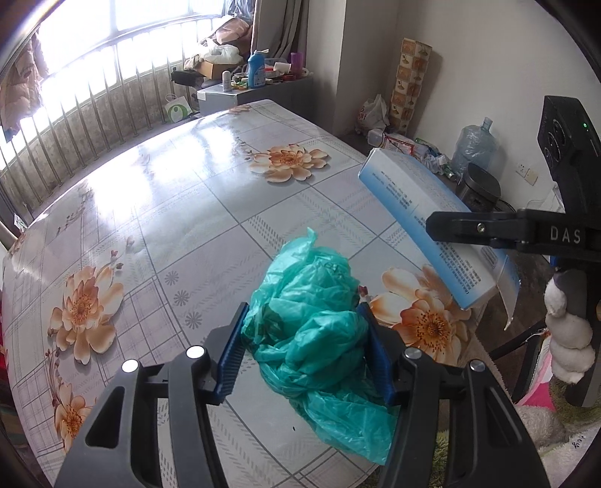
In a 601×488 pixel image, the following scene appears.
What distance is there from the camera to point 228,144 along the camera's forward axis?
0.327m

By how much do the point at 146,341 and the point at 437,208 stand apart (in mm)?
244

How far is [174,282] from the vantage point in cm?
18.1

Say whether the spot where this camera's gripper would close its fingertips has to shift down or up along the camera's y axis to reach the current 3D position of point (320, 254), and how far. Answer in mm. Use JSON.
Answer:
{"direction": "up", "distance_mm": 34}

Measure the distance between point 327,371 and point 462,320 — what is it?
16.2 cm

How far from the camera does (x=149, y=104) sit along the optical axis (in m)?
1.411

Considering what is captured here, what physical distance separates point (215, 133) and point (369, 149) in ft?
3.879

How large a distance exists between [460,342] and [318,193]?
21.5 cm

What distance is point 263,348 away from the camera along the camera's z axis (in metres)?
0.091

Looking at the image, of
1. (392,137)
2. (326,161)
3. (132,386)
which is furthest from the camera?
(392,137)

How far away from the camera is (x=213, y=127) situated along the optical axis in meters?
0.368

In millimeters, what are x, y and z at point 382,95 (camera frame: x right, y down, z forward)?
(569, -1100, 1268)

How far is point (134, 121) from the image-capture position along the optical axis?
1411 millimetres

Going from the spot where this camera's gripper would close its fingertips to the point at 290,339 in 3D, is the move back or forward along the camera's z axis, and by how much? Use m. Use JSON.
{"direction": "back", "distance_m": 0.040}

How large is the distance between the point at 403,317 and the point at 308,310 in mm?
116

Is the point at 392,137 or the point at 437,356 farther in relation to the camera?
the point at 392,137

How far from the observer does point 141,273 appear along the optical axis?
18.4 cm

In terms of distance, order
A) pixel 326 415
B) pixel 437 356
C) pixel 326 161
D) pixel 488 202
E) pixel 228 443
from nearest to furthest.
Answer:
pixel 326 415 → pixel 228 443 → pixel 437 356 → pixel 326 161 → pixel 488 202

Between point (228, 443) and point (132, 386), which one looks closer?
point (132, 386)

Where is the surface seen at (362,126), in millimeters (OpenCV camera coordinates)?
(413, -846, 1346)

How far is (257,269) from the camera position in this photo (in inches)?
7.65

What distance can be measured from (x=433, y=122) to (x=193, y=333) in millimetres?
1803

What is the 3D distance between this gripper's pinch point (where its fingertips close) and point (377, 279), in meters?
0.092

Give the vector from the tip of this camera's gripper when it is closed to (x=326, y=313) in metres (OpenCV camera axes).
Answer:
(0.011, -0.011, -0.040)

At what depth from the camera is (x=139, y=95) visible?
1284 mm

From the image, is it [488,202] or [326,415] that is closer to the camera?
[326,415]

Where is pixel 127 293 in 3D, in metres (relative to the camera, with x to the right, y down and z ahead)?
(-0.162, 0.038, 0.170)
